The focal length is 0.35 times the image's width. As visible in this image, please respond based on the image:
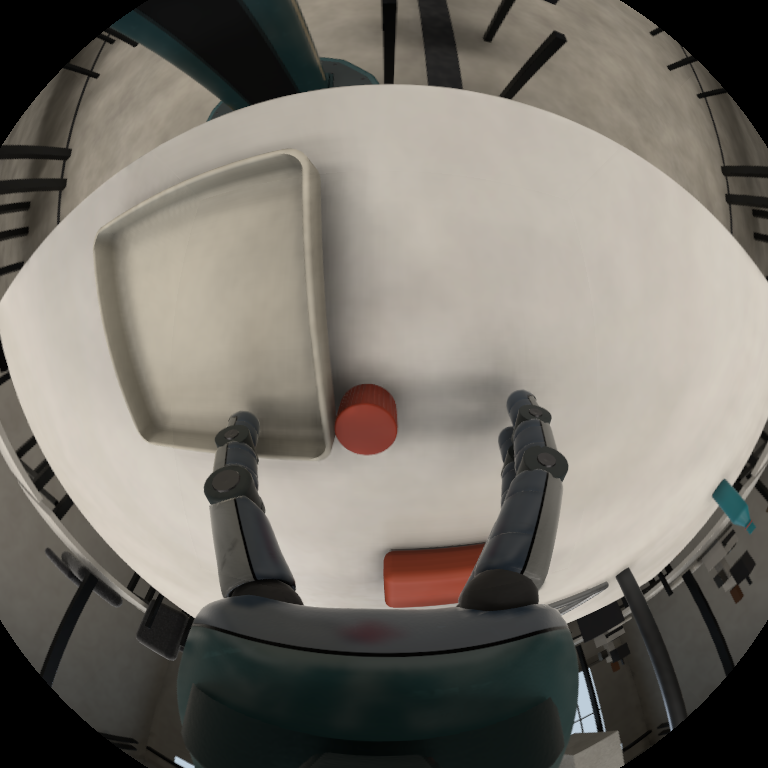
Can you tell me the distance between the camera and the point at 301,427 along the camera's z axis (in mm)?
132

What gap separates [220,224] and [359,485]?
0.521ft

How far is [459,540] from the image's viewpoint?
0.186 metres

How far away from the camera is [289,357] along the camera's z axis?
117mm

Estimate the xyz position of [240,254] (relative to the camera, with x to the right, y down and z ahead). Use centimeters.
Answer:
(-6.2, -5.6, 9.6)

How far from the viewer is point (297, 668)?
0.019 meters

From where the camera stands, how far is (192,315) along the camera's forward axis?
0.107 meters

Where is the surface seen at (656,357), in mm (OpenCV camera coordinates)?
(187, -18, 118)

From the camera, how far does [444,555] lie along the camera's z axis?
0.179 m

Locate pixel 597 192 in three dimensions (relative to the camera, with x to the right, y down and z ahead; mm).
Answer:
(108, -97, 82)

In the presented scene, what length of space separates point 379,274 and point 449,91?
98 millimetres

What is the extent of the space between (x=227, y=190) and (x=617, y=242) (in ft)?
0.629

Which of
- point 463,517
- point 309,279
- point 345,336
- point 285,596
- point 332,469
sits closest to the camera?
point 285,596

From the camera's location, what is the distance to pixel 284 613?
32 mm

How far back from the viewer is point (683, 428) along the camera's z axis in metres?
0.147

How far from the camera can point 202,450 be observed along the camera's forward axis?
0.391ft

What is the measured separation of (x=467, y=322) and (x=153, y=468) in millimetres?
257

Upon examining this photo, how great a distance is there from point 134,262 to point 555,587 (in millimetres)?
573

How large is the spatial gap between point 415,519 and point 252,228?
0.195 m

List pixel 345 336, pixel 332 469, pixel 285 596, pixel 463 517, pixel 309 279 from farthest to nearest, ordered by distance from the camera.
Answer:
1. pixel 463 517
2. pixel 332 469
3. pixel 345 336
4. pixel 309 279
5. pixel 285 596

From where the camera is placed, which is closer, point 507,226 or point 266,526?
point 266,526

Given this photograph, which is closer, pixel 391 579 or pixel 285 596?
pixel 285 596

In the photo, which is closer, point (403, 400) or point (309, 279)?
point (309, 279)
